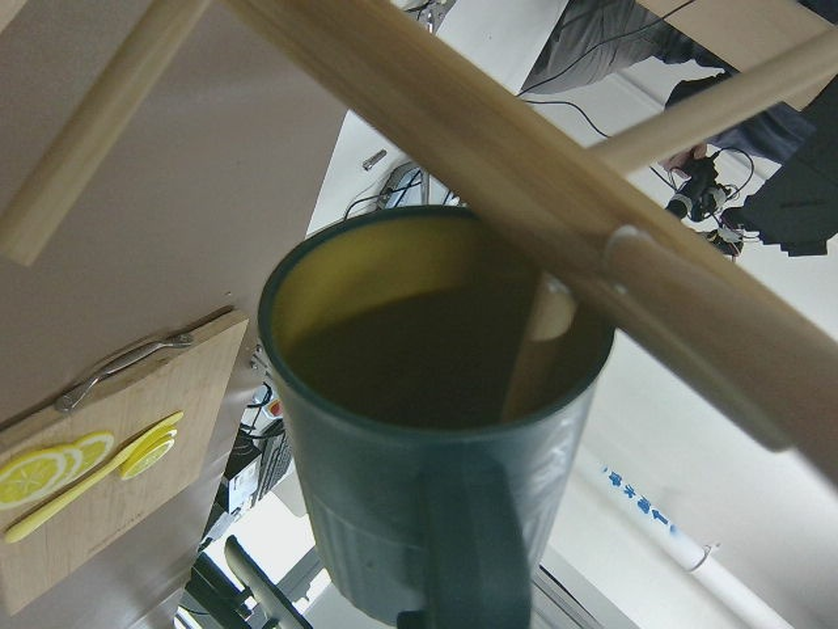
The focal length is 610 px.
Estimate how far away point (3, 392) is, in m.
0.400
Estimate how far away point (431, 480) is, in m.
0.103
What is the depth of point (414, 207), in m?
0.147
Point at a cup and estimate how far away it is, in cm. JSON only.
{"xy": [394, 315], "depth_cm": 16.1}
